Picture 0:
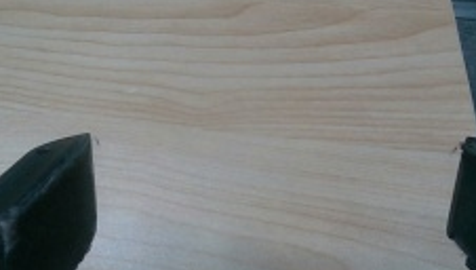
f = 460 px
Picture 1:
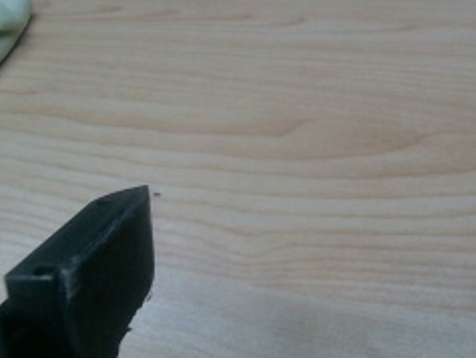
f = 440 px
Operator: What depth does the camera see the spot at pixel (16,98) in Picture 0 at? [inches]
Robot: 7.5 inches
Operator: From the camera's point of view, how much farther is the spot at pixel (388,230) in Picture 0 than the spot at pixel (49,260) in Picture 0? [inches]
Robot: 2.6 inches
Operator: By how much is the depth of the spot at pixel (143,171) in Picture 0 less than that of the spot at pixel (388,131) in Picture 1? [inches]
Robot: 1.0 inches
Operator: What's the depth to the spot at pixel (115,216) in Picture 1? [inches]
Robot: 3.2 inches
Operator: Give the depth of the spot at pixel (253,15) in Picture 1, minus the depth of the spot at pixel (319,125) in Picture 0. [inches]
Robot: 3.9 inches
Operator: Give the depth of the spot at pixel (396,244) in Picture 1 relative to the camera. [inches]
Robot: 5.7 inches
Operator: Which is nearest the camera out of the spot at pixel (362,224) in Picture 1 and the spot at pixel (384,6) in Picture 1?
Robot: The spot at pixel (362,224) in Picture 1
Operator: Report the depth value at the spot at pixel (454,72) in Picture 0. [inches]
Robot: 7.3 inches
